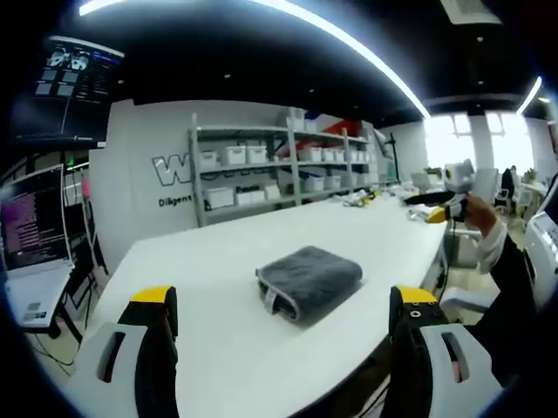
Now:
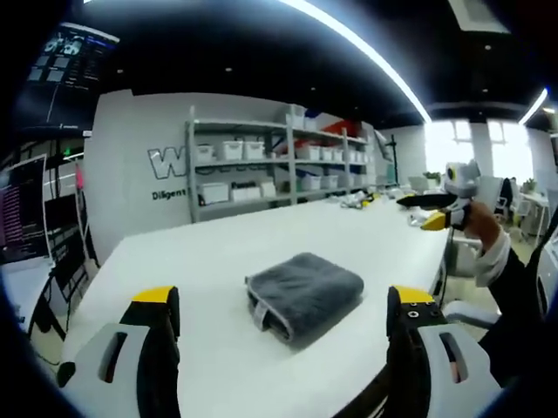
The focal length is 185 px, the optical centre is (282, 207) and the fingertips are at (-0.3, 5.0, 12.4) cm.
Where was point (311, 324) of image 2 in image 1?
[316, 304]
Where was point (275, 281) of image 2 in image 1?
[283, 270]
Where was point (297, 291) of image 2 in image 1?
[303, 277]
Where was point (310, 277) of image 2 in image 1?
[314, 265]
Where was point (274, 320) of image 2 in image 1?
[282, 303]
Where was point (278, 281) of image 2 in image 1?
[286, 270]
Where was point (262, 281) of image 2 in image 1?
[272, 271]
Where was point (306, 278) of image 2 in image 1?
[311, 266]
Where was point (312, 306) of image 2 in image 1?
[317, 288]
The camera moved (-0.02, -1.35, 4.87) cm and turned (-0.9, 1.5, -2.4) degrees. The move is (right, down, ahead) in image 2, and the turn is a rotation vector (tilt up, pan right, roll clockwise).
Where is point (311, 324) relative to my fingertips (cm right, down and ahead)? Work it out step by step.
Same point in image 1: (316, 304)
Lens distortion: too large to triangulate
Estimated depth ≈ 23.7 cm
Right of the camera ≈ 4.3 cm
Down from the camera ≈ 17.6 cm
From the fingertips = (right, down, depth) - fingertips = (4.3, 17.6, 23.7) - (-0.3, 5.0, 12.4) = (4.6, 12.6, 11.3) cm
If I closed now, would that point be between the fingertips? no
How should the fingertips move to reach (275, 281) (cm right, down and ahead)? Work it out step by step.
Same point in image 1: (283, 270)
Lens distortion: too large to triangulate
Estimated depth ≈ 34.3 cm
Right of the camera ≈ -1.5 cm
Down from the camera ≈ 14.5 cm
From the fingertips = (right, down, depth) - fingertips = (-1.5, 14.5, 34.3) - (-0.3, 5.0, 12.4) = (-1.2, 9.5, 21.9) cm
If I closed now, would that point be between the fingertips? no
